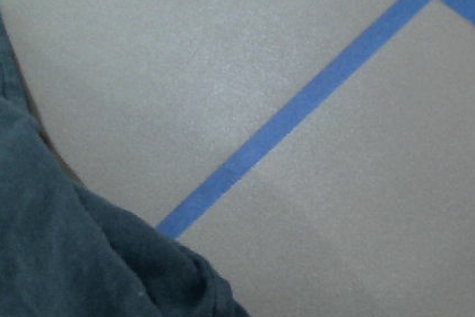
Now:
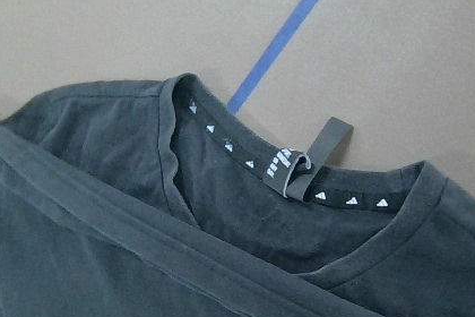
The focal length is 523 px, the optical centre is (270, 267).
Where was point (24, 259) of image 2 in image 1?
out of view
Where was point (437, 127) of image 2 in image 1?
out of view
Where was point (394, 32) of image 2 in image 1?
[389, 229]
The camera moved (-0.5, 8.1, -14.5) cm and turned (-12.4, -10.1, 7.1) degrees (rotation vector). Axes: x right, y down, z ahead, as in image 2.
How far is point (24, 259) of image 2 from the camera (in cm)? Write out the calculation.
Same point in image 1: out of view, so can't triangulate
Depth ~ 41.9 cm
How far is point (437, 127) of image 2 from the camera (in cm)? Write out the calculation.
Same point in image 1: out of view, so can't triangulate
Depth ~ 30.1 cm
